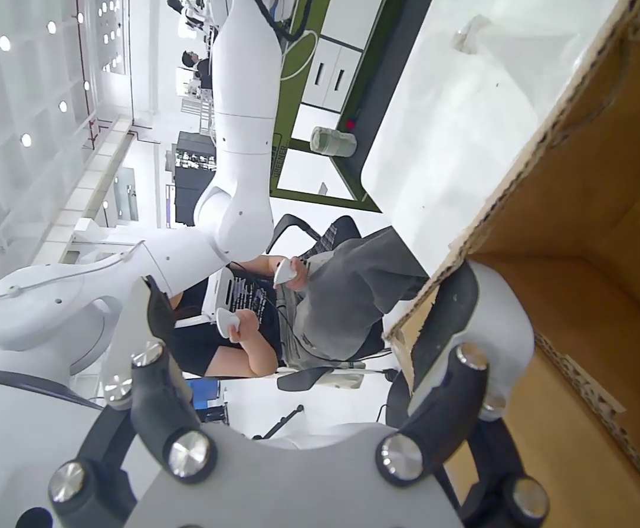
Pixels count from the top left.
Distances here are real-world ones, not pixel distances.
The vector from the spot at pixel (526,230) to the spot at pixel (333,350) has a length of 656 millimeters.
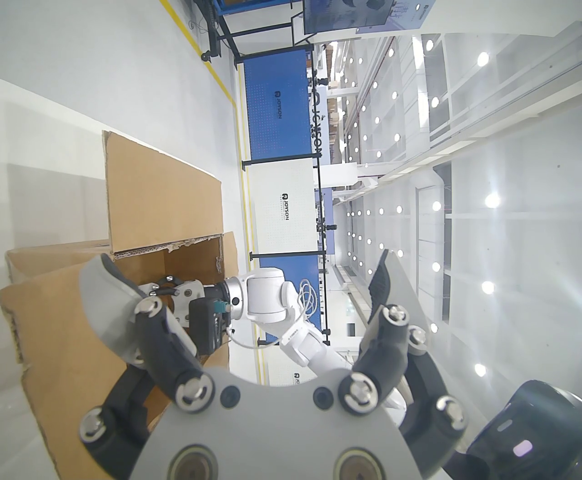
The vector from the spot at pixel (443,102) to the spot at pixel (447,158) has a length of 1092 millimeters.
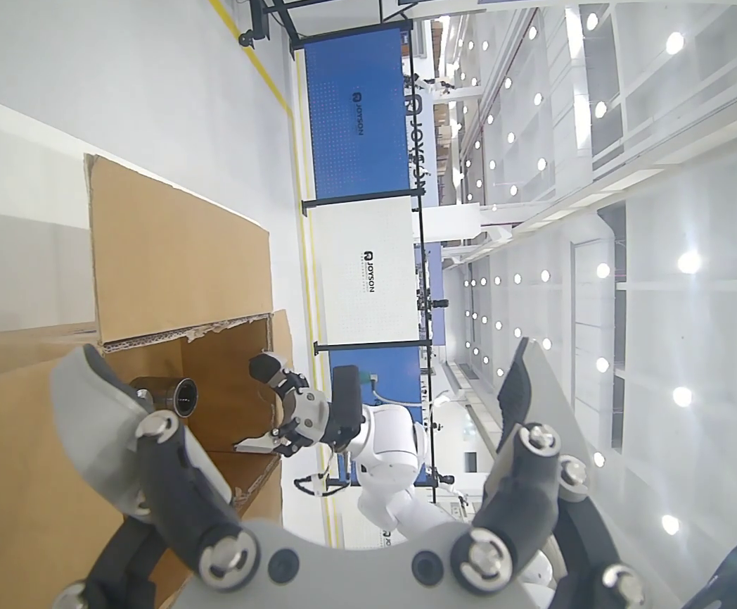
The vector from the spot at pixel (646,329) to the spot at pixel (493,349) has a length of 3281 millimeters.
